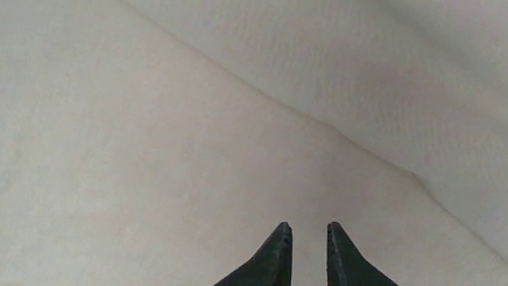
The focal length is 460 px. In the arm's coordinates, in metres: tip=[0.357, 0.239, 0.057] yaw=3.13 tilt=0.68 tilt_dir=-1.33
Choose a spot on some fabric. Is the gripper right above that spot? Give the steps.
Fabric: pixel (184, 69)
Going straight down, the gripper lands at: (330, 198)
Gap right in the image ≈ -0.062 m
Gap up in the image ≈ 0.052 m
Image right, in the arm's axes = (cos(yaw), sin(yaw)) = (cos(3.13), sin(3.13)) = (-1.000, 0.012)
Image up, in the arm's axes = (-sin(yaw), cos(yaw)) = (-0.012, -1.000)
Move = gap right * image right + gap up * image up = -0.062 * (-1.000, 0.012) + 0.052 * (-0.012, -1.000) = (0.061, -0.053) m
New position = tip + move = (0.357, 0.239) + (0.061, -0.053) = (0.418, 0.186) m
Length of the move = sqrt(0.061^2 + (-0.053)^2) = 0.081 m
Lined up (within 0.02 m)? 0.081 >= 0.02, so no
